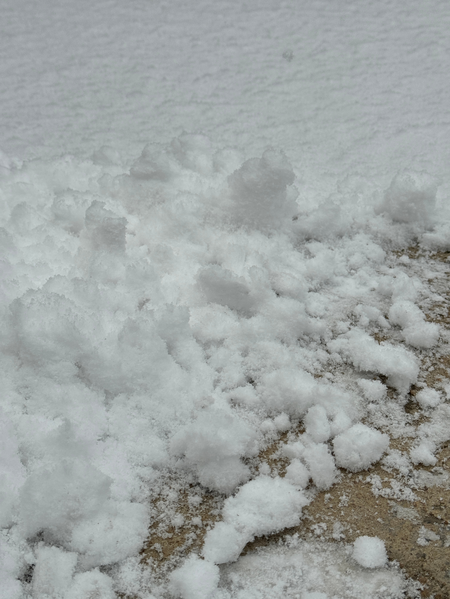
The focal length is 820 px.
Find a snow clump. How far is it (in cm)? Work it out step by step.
Location: (359, 447)
Edge pixels: (335, 456), (388, 436)
Size in the image = sqrt((388 - 335)**2 + (456 - 436)**2) = 57 px
Real size ~ 7.8 cm
Distance = focal length * real size / size in the image = 820 * 7.8 / 57 = 112.2 cm
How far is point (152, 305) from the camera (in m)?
1.350
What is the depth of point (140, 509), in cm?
108.7
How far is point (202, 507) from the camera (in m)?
1.102
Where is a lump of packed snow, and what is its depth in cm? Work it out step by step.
Location: (252, 516)
Edge pixels: (202, 553), (293, 486)
Size in the image = sqrt((293 - 202)**2 + (553 - 486)**2) = 113 px
Real size ~ 14.8 cm
Distance = focal length * real size / size in the image = 820 * 14.8 / 113 = 107.4 cm
